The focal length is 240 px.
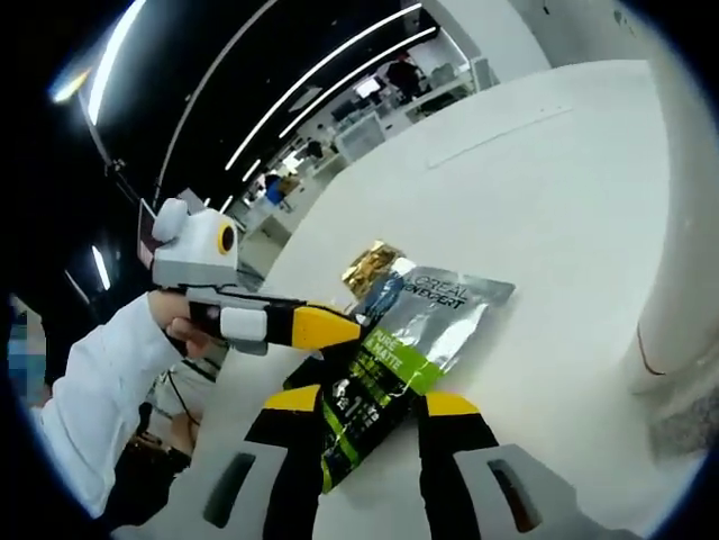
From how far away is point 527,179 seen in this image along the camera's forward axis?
0.579 ft

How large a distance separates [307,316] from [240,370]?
25.3 centimetres

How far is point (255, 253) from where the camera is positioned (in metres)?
3.350

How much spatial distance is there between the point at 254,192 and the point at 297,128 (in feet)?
5.348

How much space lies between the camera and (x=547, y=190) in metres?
0.151

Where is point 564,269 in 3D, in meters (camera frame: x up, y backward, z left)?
(0.007, -0.108, -0.113)

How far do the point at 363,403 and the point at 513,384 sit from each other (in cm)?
9.1

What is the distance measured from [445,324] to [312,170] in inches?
105.92

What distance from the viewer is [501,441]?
78 mm

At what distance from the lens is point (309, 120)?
388.0cm

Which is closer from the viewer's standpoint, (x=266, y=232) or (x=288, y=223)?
(x=288, y=223)

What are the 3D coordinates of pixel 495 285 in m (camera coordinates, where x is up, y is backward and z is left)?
(-0.003, -0.137, -0.077)

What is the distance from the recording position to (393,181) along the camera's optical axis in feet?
1.315

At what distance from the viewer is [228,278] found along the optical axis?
7.43 inches

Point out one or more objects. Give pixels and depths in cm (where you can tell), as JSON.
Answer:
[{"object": "sachet", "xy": [410, 332], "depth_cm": 15.4}, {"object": "white tube", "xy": [688, 225]}]

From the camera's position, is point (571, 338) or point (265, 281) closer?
point (571, 338)

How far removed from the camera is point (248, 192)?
4.386 metres

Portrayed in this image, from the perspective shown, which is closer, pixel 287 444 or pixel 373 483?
pixel 287 444
